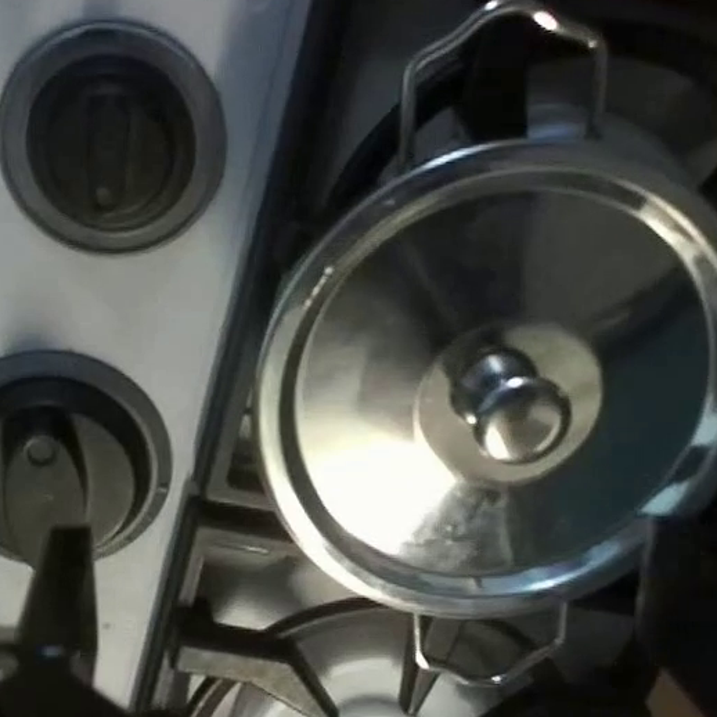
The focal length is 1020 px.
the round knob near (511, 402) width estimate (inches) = 0.9
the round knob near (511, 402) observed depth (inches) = 7.5
